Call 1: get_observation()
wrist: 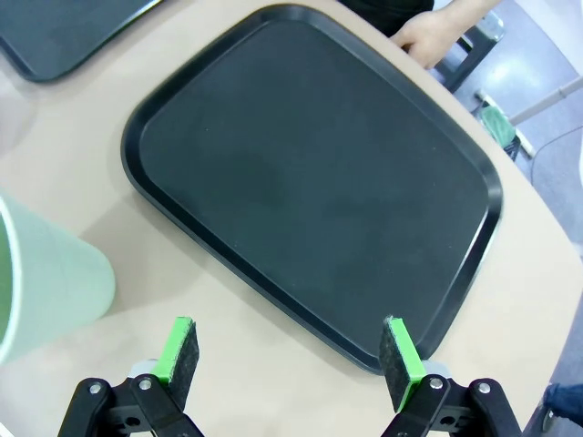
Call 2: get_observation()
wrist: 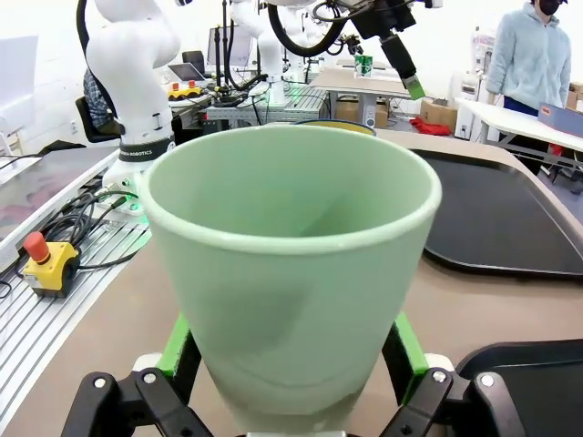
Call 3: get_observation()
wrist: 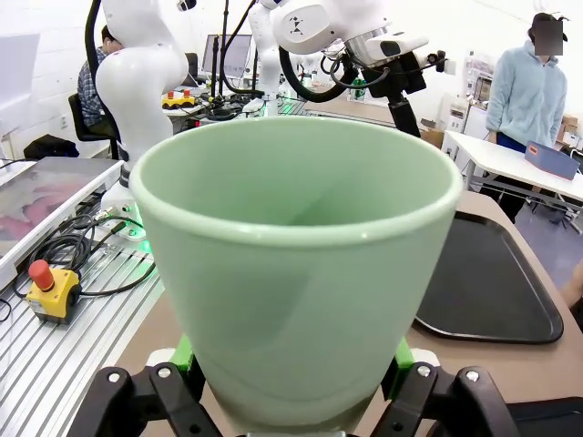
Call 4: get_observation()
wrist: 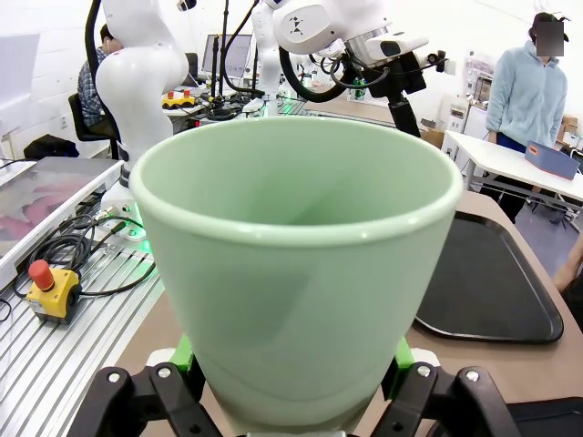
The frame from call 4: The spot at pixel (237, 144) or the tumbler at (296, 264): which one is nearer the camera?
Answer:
Pretty sure it's the tumbler at (296, 264).
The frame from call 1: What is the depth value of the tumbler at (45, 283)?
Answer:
I'd say 11.6 cm.
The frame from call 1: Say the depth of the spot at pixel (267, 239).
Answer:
Somewhere near 27.2 cm.
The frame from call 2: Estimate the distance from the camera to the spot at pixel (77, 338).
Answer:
It's roughly 22.1 cm from the lens.
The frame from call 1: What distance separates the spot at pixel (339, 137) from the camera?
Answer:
Its depth is about 30.0 cm.
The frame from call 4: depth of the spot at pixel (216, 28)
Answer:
Its depth is about 357.5 cm.
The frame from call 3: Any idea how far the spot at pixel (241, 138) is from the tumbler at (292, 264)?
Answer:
I'd say 6.9 cm.
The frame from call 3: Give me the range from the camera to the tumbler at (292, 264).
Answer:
Somewhere near 5.1 cm.
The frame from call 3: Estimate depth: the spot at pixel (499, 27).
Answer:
That's 355.8 cm.
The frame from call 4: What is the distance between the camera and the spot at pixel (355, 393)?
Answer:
Around 8.3 cm.
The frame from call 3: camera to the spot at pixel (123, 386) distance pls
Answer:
The camera is 8.1 cm from the spot at pixel (123, 386).
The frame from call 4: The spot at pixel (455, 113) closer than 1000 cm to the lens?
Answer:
Yes.
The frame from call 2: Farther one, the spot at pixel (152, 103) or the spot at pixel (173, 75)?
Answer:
It's the spot at pixel (173, 75).
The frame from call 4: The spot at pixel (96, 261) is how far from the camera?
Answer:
58.8 cm from the camera.
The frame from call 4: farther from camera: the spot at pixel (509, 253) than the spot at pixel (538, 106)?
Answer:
No.
